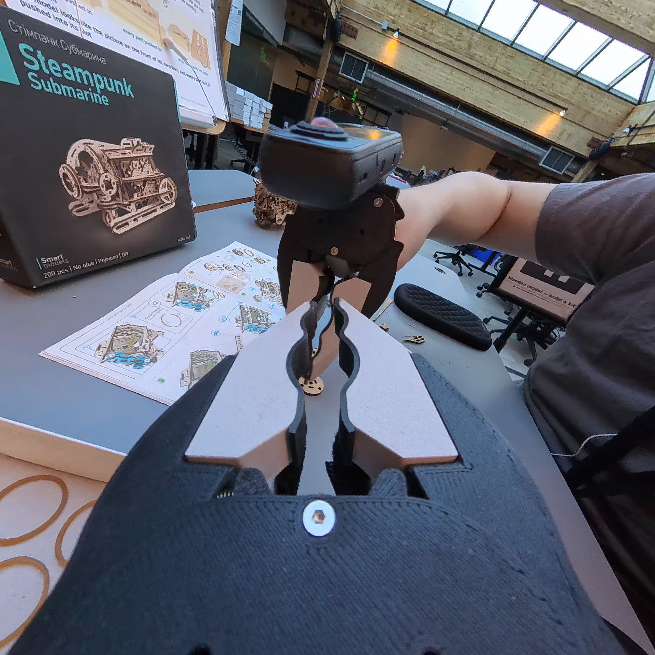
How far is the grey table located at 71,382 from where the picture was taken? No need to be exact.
Close to 0.18m.

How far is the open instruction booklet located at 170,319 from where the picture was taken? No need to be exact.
Close to 0.26m.

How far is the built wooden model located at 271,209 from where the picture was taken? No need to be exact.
Close to 0.52m.

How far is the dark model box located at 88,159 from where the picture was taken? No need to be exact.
Close to 0.23m.

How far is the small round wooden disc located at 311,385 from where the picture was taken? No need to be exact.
Close to 0.26m.

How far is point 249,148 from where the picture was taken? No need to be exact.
Close to 3.76m.

